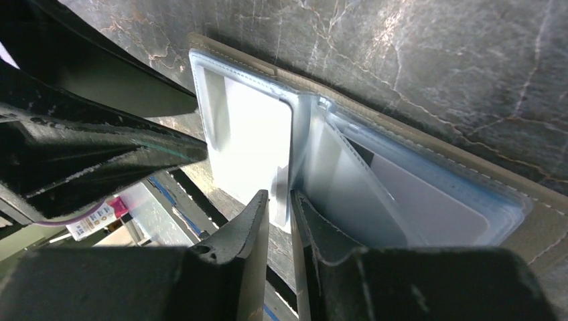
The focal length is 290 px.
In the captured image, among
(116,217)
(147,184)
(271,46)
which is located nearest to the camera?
(271,46)

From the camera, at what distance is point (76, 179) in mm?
134

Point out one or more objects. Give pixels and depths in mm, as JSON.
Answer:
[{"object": "pale grey card", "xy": [429, 201], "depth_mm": 91}, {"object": "bright white panel", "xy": [252, 144], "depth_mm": 139}]

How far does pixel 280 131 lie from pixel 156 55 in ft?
0.402

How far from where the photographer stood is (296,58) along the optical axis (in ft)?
0.355

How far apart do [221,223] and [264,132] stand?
173 millimetres

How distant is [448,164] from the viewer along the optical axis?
8.6 centimetres

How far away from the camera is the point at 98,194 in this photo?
14.2cm

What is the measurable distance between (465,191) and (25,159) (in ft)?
0.530

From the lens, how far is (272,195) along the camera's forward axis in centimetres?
15.0

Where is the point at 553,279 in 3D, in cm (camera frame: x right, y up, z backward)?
(7.8, -3.4, -8.3)

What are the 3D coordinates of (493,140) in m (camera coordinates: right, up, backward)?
(0.055, 0.006, -0.075)

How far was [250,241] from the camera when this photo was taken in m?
0.081

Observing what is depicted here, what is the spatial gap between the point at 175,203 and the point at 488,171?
33.4 cm

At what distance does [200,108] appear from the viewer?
0.149m

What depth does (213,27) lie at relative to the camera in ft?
0.436

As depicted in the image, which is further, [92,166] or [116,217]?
[116,217]

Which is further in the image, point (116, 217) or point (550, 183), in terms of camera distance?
point (116, 217)
